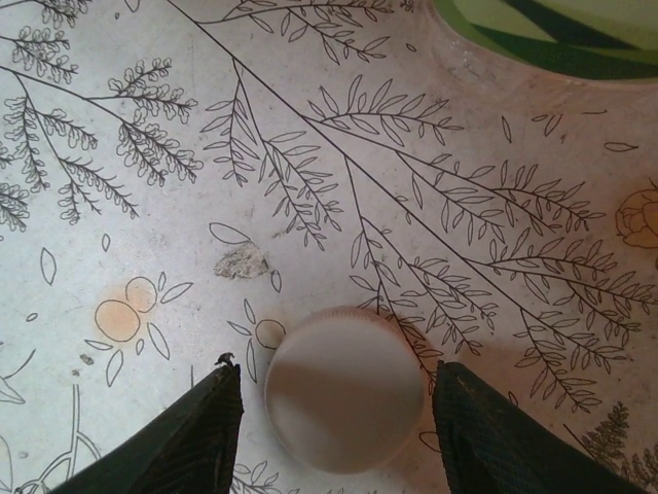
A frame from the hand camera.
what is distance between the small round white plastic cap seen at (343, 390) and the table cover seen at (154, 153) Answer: 7.9 centimeters
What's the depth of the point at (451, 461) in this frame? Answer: 8.5 centimeters
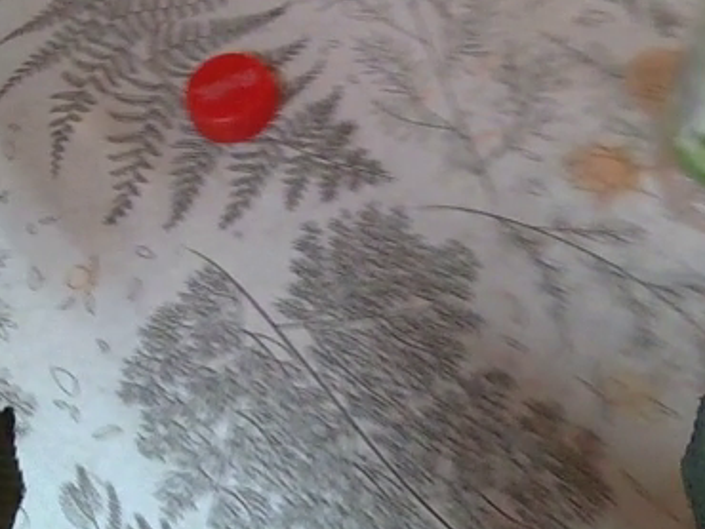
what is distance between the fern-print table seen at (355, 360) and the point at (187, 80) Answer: 11.6 centimeters
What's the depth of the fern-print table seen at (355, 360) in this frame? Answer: 20.9 centimeters
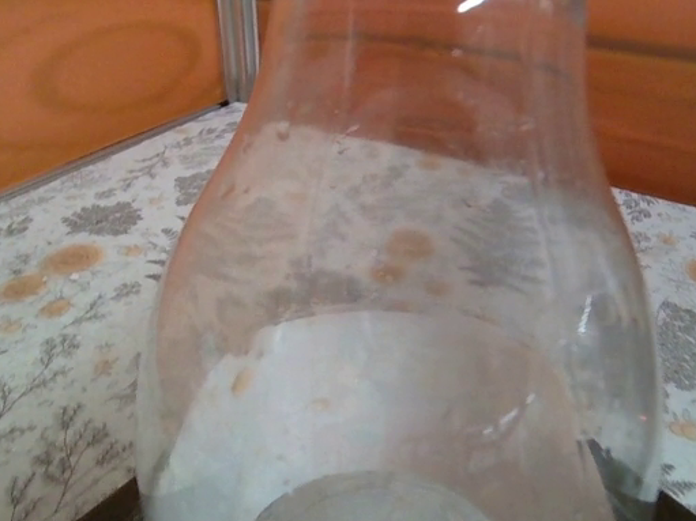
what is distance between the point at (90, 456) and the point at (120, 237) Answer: 20.5 centimeters
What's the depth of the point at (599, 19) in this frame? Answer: 49.8 centimeters
